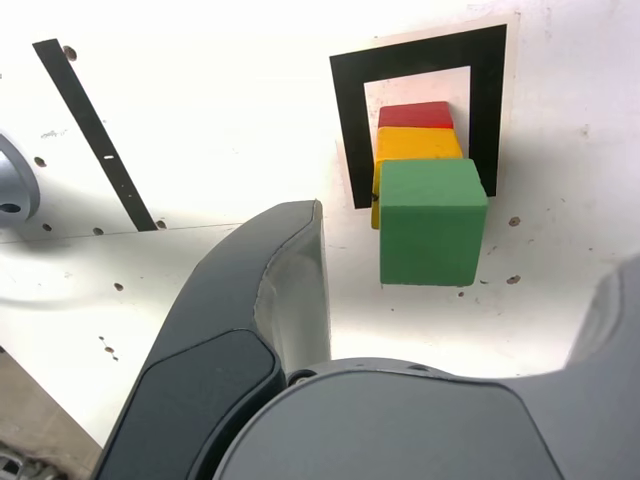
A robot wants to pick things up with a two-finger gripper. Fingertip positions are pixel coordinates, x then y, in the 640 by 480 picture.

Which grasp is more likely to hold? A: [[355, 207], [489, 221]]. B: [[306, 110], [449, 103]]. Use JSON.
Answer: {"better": "A", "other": "misses"}

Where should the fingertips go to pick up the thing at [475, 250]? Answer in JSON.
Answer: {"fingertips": [[355, 207], [496, 206]]}

